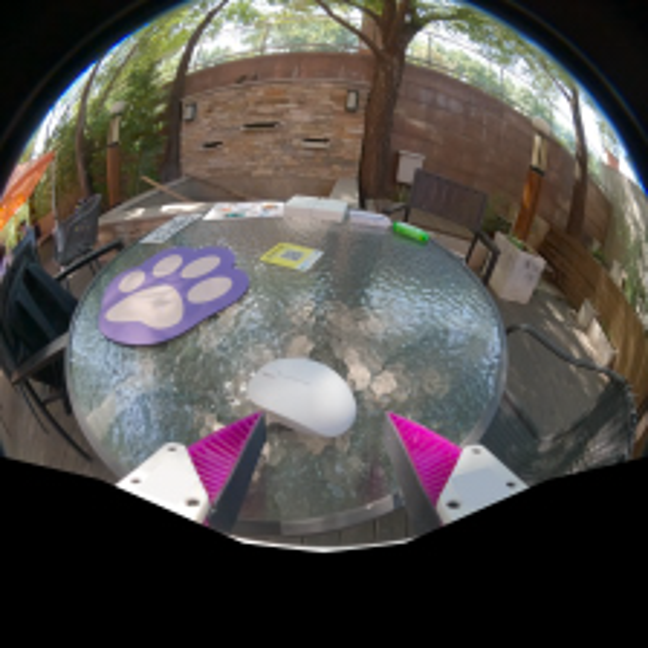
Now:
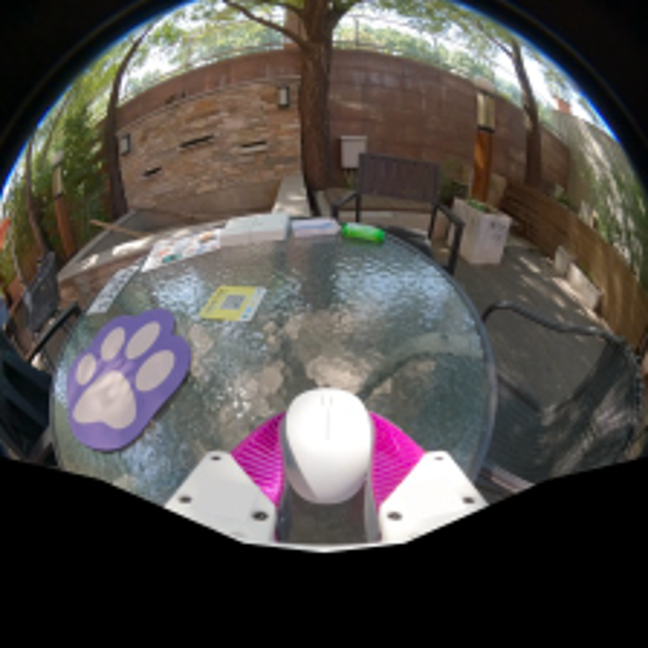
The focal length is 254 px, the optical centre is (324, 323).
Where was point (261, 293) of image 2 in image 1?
[318, 255]
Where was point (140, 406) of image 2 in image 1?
[187, 313]
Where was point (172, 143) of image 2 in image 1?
[236, 121]
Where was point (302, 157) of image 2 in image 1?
[360, 163]
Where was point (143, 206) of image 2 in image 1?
[196, 176]
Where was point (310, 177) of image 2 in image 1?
[365, 184]
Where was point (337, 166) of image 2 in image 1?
[391, 178]
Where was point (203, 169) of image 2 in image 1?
[263, 153]
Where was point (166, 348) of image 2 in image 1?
[224, 275]
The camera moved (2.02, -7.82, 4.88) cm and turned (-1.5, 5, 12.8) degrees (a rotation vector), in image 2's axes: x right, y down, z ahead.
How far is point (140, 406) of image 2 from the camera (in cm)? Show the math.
Same point in image 1: (187, 313)
Lens distortion: too large to triangulate
Estimated depth ≈ 23.1 cm
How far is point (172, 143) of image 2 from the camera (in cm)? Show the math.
Same point in image 1: (236, 121)
Lens distortion: too large to triangulate
Estimated depth ≈ 210.3 cm
